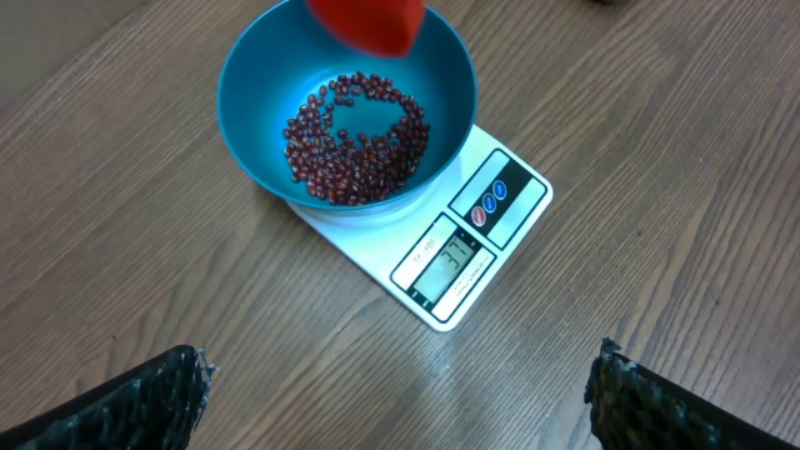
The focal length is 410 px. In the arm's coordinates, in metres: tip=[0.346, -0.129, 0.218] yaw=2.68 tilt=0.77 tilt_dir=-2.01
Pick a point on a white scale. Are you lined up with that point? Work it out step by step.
White scale: pixel (431, 243)
Going straight down, the gripper lands at: (405, 361)
Gap right in the image ≈ 0.019 m
Gap up in the image ≈ 0.087 m
Image right, in the arm's axes = (cos(yaw), sin(yaw)) = (cos(2.68), sin(2.68)) = (-0.895, 0.445)
Image up, in the arm's axes = (-sin(yaw), cos(yaw)) = (-0.445, -0.895)
Move = gap right * image right + gap up * image up = 0.019 * (-0.895, 0.445) + 0.087 * (-0.445, -0.895) = (-0.056, -0.069) m
Target = tip + move = (0.346, -0.129) + (-0.056, -0.069) = (0.290, -0.198) m
Length of the move = sqrt((-0.056)^2 + (-0.069)^2) = 0.089 m
Lined up (within 0.02 m)? 0.089 >= 0.02, so no
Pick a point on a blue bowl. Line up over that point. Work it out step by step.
Blue bowl: pixel (288, 56)
Going straight down, the gripper lands at: (405, 361)
Gap right in the image ≈ -0.090 m
Gap up in the image ≈ 0.217 m
Image right, in the arm's axes = (cos(yaw), sin(yaw)) = (cos(2.68), sin(2.68)) = (-0.895, 0.445)
Image up, in the arm's axes = (-sin(yaw), cos(yaw)) = (-0.445, -0.895)
Move = gap right * image right + gap up * image up = -0.090 * (-0.895, 0.445) + 0.217 * (-0.445, -0.895) = (-0.016, -0.234) m
Target = tip + move = (0.346, -0.129) + (-0.016, -0.234) = (0.330, -0.363) m
Length of the move = sqrt((-0.016)^2 + (-0.234)^2) = 0.235 m
Lined up before the move (within 0.02 m)? 0.235 >= 0.02, so no
